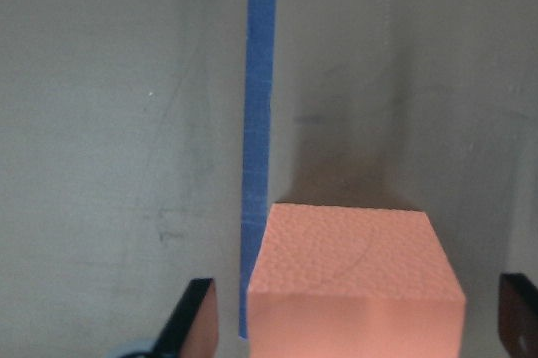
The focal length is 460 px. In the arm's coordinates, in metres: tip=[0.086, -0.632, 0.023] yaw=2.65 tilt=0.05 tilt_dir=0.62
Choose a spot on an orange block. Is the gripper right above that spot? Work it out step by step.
Orange block: pixel (350, 282)
Going straight down, the gripper lands at: (354, 286)
Gap right in the image ≈ -0.002 m
Gap up in the image ≈ 0.017 m
Image right, in the arm's axes = (cos(yaw), sin(yaw)) = (cos(2.65), sin(2.65)) = (-0.882, 0.472)
Image up, in the arm's axes = (-sin(yaw), cos(yaw)) = (-0.472, -0.882)
Move = gap right × image right + gap up × image up = -0.002 × (-0.882, 0.472) + 0.017 × (-0.472, -0.882) = (-0.006, -0.016) m
Goal = tip + move = (0.086, -0.632) + (-0.006, -0.016) = (0.080, -0.648) m
Length of the move = √((-0.006)² + (-0.016)²) = 0.017 m
Lined up (within 0.02 m)? 0.017 < 0.02, so yes
